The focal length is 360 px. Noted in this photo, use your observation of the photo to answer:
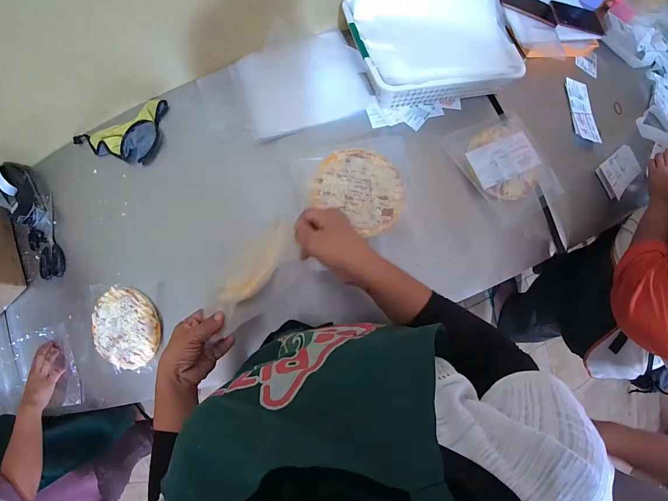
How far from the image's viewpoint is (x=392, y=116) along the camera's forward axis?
0.637 m

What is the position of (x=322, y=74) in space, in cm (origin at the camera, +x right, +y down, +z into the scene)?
(-1.8, -34.3, 63.5)

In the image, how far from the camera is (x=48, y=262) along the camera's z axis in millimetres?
593

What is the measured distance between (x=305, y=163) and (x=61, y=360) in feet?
2.119

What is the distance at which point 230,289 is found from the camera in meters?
0.461

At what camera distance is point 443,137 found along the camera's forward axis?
627 mm

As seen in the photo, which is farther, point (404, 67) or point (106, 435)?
point (106, 435)

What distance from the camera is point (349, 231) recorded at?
1.355ft

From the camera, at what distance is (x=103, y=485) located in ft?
1.837

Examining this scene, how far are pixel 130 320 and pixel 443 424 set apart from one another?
55.0 cm

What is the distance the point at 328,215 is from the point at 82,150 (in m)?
0.612

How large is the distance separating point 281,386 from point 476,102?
661 millimetres

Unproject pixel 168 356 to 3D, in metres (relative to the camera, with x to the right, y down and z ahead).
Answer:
(-0.210, 0.139, 0.408)

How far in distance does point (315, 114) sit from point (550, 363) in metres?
1.354

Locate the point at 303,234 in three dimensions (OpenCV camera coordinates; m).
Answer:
(-0.035, -0.018, 0.414)

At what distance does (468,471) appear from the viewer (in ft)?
0.570

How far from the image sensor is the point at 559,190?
0.600 metres

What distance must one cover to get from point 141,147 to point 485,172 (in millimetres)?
653

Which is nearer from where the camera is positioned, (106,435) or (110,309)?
(110,309)

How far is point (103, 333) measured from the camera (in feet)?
1.809
